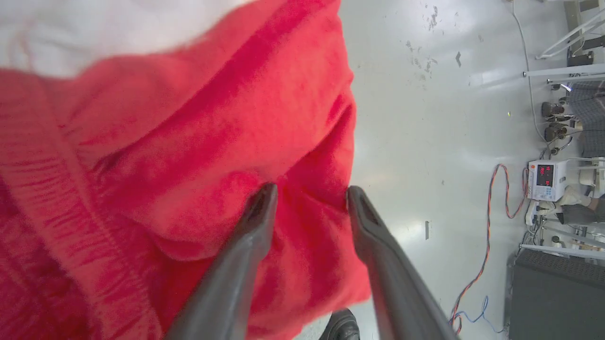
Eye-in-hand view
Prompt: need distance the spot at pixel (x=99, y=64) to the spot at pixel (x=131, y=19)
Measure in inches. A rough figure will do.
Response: roughly 1 in

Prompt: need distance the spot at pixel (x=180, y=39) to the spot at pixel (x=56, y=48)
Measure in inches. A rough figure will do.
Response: roughly 2 in

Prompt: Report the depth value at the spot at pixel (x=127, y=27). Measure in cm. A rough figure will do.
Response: Approximately 9 cm.

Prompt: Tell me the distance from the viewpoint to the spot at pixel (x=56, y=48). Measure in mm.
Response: The depth is 81 mm.

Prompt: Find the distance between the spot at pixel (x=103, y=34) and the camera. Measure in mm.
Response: About 89 mm.

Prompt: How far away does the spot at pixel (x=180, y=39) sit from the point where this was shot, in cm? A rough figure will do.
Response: Looks like 11 cm.

